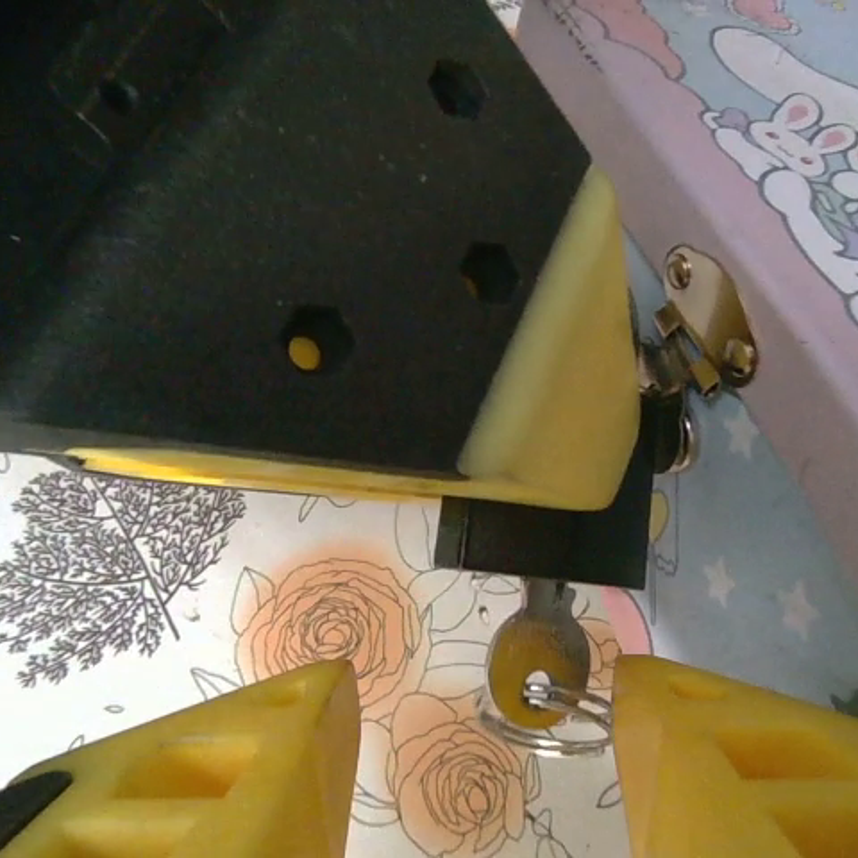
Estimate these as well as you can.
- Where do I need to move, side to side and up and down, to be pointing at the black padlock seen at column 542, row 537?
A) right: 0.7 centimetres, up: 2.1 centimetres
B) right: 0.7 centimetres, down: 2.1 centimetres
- A) right: 0.7 centimetres, up: 2.1 centimetres
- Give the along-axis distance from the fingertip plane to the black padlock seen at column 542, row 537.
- 0.6 centimetres
